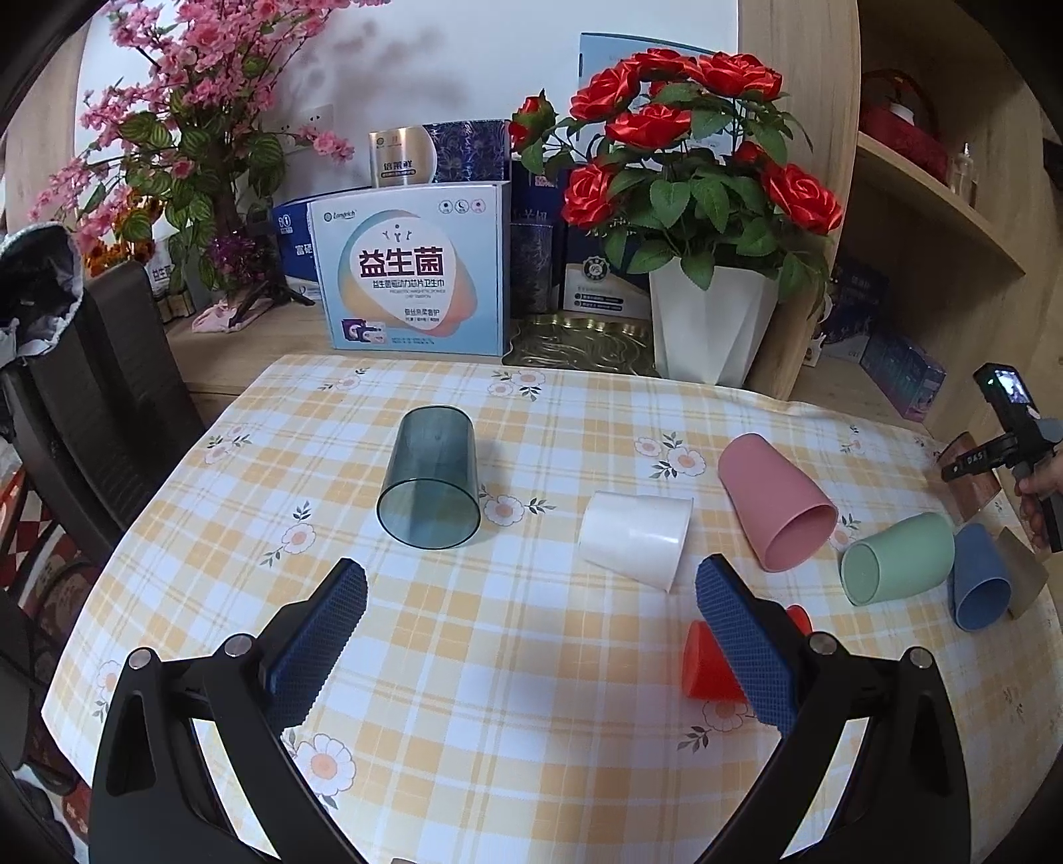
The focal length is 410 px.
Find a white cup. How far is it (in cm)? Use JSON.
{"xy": [632, 535], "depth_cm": 23.4}
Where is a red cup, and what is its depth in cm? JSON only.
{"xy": [710, 679], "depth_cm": 17.2}
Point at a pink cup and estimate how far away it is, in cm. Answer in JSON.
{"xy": [788, 517], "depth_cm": 22.9}
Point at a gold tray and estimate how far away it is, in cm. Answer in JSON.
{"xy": [559, 340], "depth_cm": 59.0}
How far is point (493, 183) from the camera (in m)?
0.413
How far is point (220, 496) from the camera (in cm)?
30.0
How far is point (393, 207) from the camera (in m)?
0.424
